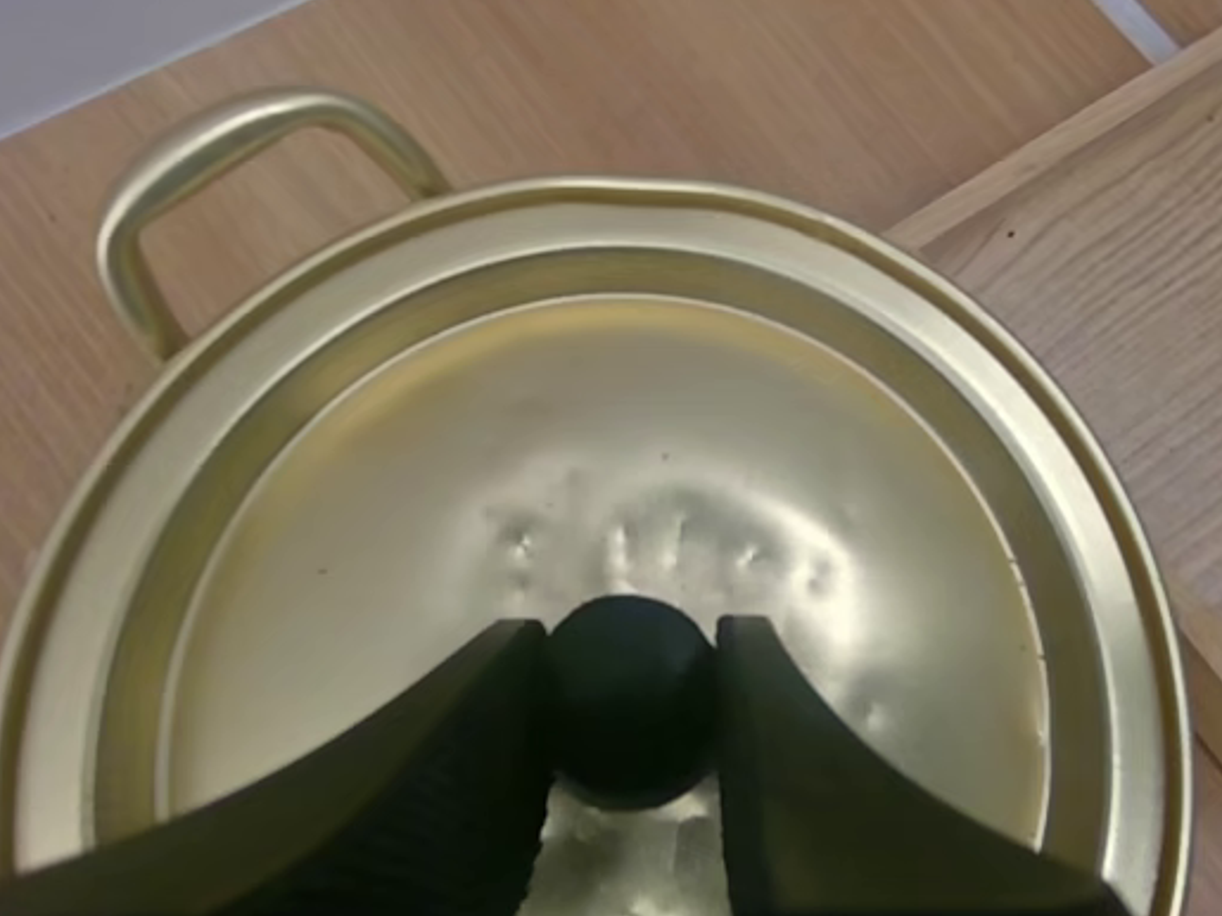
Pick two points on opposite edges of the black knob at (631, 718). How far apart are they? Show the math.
True size ≈ 2.6 cm
Edge pixels: (631, 596), (631, 808)
Size in the image = 808 − 596 = 212 px
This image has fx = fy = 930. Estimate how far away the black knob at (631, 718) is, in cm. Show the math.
Distance = focal length × true size ÷ size in the image = 930 × 2.6 ÷ 212 = 11.4 cm
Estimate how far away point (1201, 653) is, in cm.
19.6
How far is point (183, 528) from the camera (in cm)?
13.4
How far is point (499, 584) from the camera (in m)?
0.136
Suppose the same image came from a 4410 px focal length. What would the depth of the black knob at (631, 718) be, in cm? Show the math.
Distance = focal length × true size ÷ size in the image = 4410 × 2.6 ÷ 212 = 54.1 cm
